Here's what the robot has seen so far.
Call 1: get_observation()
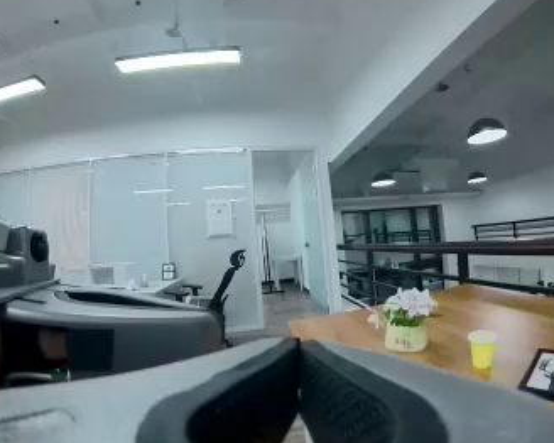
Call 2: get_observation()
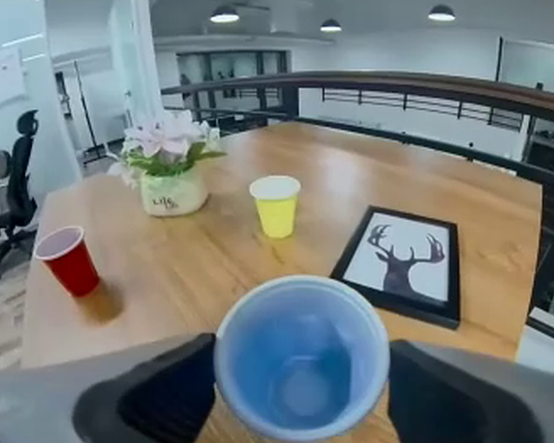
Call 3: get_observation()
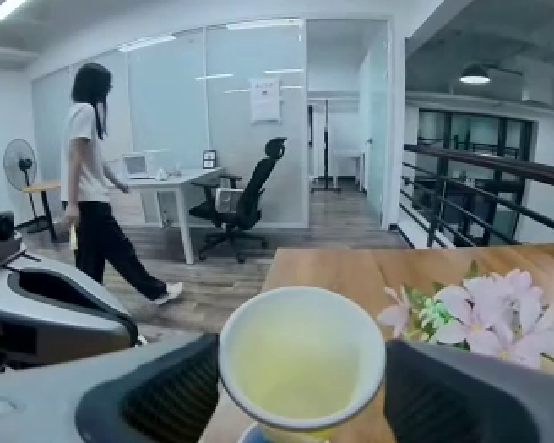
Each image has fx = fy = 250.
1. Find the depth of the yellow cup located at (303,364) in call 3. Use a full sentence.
The yellow cup located at (303,364) in call 3 is at a depth of 0.11 m.
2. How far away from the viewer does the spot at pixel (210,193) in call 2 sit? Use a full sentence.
Measured from the camera, the spot at pixel (210,193) in call 2 is 0.54 m away.
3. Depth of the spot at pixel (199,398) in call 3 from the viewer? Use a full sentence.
The camera is separated from the spot at pixel (199,398) in call 3 by 0.08 m.
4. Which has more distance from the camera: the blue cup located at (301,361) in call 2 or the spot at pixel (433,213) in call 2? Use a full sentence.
In terms of distance to the camera, between the spot at pixel (433,213) in call 2 and the blue cup located at (301,361) in call 2 the larger belongs to the spot at pixel (433,213) in call 2.
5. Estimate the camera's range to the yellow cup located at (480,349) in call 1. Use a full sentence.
In camera coordinates, the yellow cup located at (480,349) in call 1 has a depth of 0.47 m.
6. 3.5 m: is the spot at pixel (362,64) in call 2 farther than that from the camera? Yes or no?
Yes
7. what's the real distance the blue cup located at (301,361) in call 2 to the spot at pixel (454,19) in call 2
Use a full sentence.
In the real scene, the blue cup located at (301,361) in call 2 and the spot at pixel (454,19) in call 2 are separated by 6.25 m, point to point.
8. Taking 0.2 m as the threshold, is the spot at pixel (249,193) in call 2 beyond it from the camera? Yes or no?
Yes
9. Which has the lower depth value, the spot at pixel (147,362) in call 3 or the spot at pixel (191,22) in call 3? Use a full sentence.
Between the spot at pixel (147,362) in call 3 and the spot at pixel (191,22) in call 3, the one that comes first in depth is the spot at pixel (147,362) in call 3.
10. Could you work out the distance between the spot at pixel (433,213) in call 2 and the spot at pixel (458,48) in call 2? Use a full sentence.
The distance separating the spot at pixel (433,213) in call 2 and the spot at pixel (458,48) in call 2 is roughly 5.83 m.
